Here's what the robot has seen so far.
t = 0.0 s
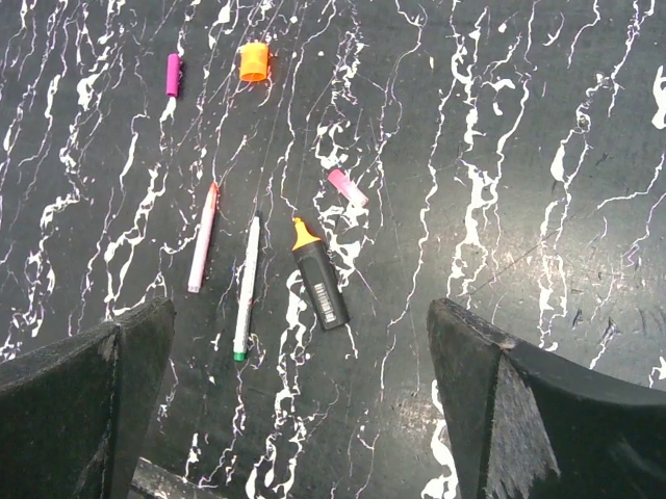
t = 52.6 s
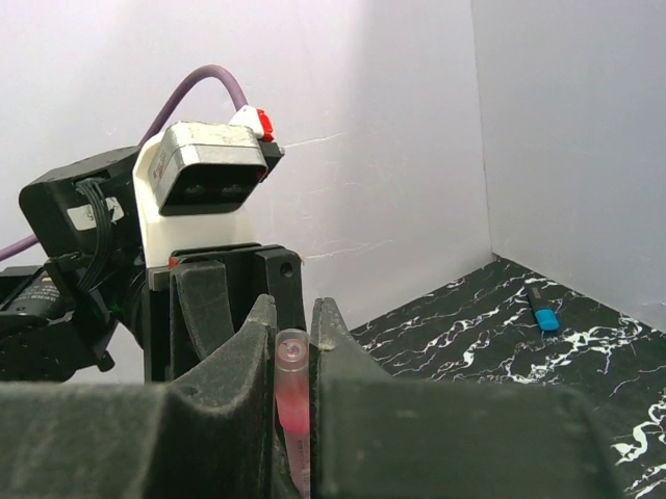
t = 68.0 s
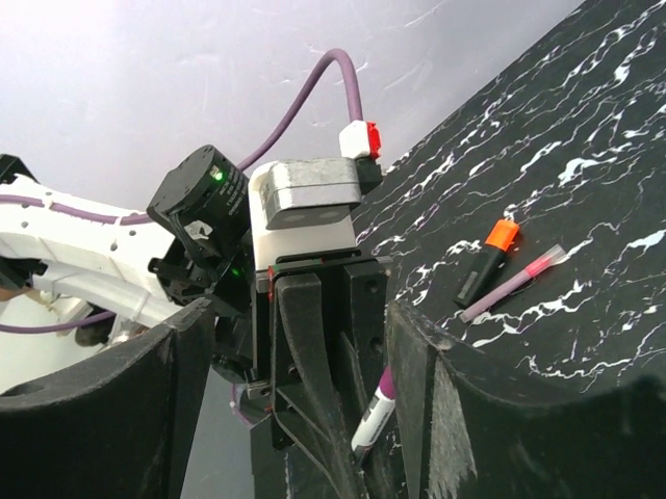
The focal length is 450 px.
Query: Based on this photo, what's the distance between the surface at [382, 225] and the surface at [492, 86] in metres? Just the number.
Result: 0.264
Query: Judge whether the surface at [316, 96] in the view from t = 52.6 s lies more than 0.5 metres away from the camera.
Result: Yes
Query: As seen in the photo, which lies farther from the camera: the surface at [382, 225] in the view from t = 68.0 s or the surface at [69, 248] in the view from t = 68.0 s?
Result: surface at [382, 225] in the view from t = 68.0 s
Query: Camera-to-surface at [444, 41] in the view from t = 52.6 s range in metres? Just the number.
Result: 0.728
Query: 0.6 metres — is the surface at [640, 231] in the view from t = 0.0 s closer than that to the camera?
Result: Yes
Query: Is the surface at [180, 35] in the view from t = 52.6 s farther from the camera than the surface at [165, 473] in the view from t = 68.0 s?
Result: Yes
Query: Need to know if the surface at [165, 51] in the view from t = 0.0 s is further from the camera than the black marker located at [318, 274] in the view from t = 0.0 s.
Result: Yes
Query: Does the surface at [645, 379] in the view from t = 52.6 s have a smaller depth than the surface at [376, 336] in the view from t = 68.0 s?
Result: No
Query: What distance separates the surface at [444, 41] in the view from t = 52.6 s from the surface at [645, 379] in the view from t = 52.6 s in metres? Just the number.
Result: 0.564
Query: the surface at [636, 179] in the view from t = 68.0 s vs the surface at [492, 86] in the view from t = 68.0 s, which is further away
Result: surface at [492, 86] in the view from t = 68.0 s
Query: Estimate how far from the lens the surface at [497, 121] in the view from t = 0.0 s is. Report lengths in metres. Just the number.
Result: 0.358
